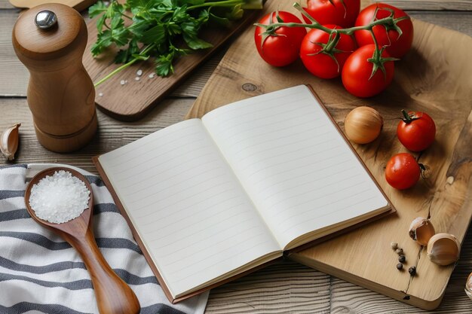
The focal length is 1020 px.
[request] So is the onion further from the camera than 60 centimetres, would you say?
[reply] yes
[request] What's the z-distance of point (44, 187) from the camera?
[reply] around 105.0 centimetres
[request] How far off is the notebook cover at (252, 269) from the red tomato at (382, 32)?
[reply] around 31.1 centimetres
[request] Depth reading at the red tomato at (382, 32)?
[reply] around 113.5 centimetres
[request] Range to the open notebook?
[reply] around 107.2 centimetres
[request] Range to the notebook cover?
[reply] around 103.2 centimetres
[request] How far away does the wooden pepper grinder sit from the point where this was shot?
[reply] around 101.4 centimetres
